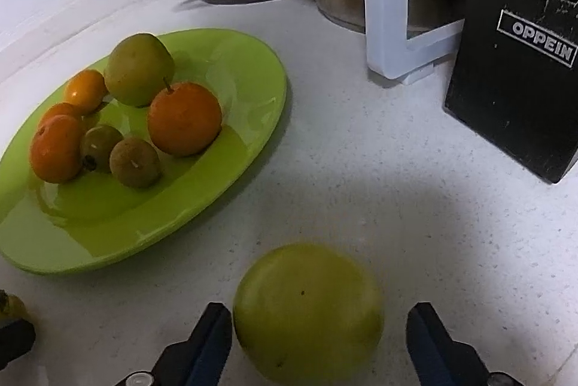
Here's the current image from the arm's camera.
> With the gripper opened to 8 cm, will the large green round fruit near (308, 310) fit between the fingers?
Yes.
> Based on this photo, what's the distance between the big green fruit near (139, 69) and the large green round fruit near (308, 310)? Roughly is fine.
19 cm.
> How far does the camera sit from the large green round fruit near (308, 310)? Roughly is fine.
10 cm.
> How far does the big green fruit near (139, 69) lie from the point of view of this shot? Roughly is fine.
20 cm.
